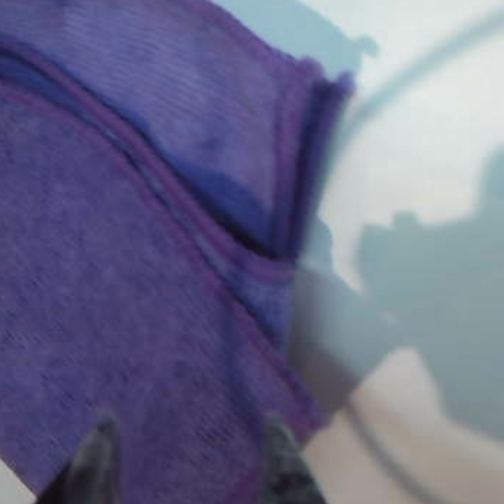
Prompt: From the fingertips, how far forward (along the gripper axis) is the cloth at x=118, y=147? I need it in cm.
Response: 8.6 cm

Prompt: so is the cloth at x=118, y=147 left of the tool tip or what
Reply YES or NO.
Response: YES

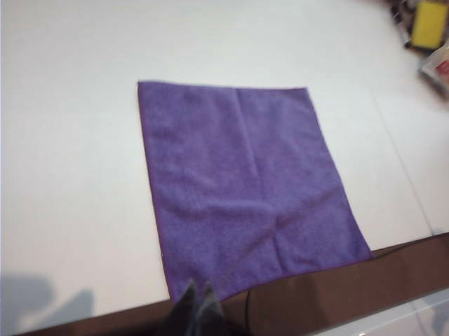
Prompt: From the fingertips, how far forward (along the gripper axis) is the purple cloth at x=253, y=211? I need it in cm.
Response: 25.9 cm

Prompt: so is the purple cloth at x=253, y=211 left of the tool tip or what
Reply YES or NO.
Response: NO

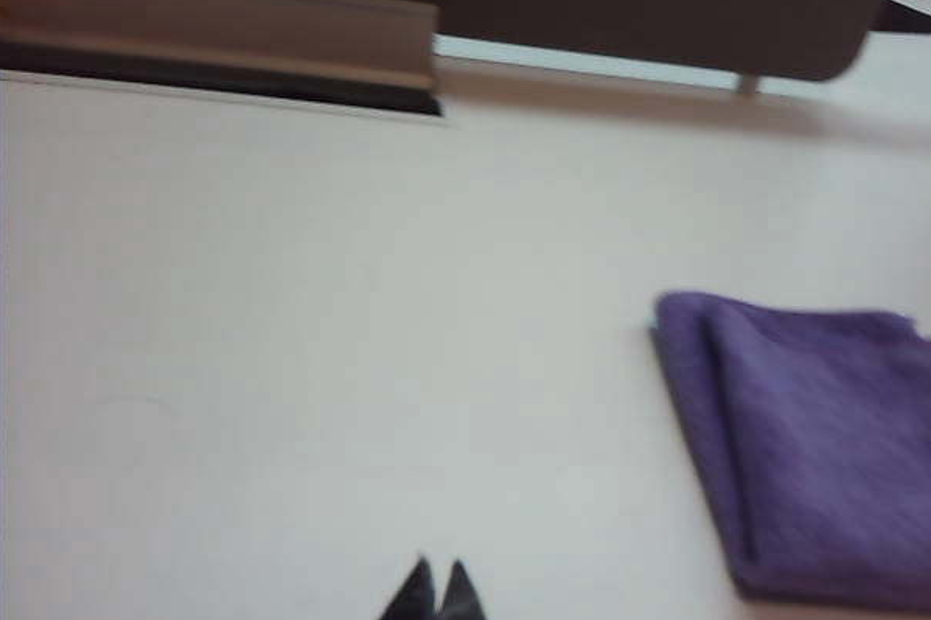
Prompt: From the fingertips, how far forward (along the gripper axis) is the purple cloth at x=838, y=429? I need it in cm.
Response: 17.5 cm

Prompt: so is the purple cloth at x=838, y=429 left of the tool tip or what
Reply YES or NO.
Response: NO

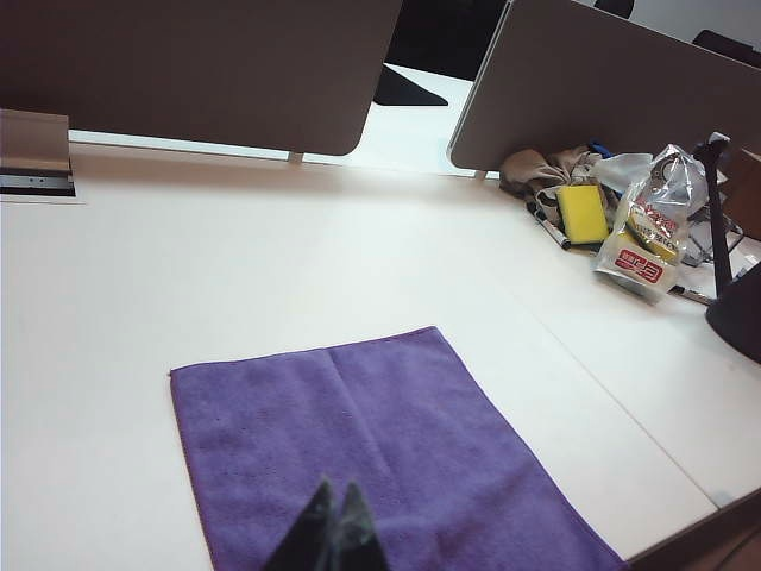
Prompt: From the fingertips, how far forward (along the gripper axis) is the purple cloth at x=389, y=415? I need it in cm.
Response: 31.3 cm

